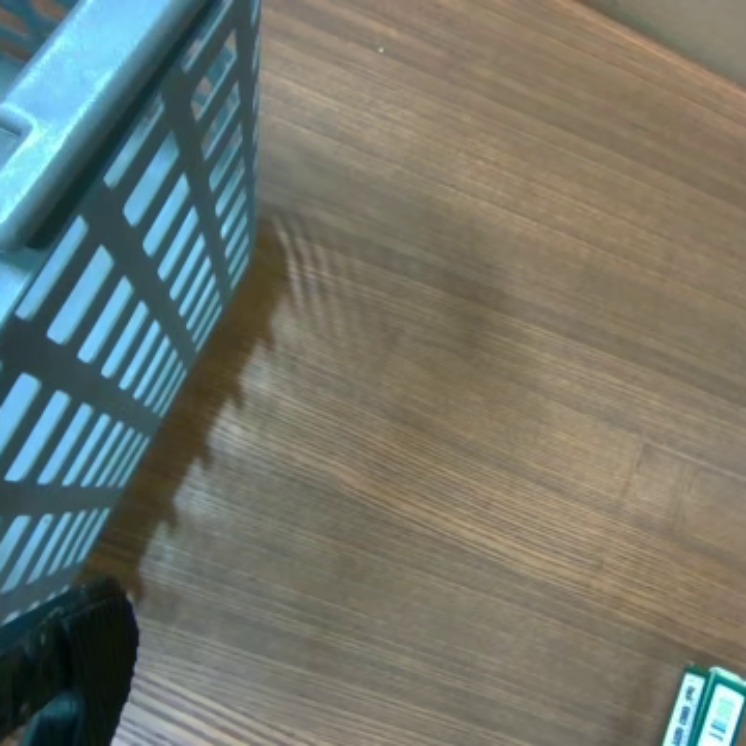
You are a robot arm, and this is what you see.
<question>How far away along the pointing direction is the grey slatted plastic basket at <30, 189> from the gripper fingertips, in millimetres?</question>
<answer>The grey slatted plastic basket at <30, 189>: 36 mm.</answer>
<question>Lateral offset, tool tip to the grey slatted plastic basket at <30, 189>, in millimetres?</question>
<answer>Close to 69 mm to the left.</answer>
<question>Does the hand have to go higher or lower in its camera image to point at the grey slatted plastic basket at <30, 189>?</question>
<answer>The answer is up.</answer>
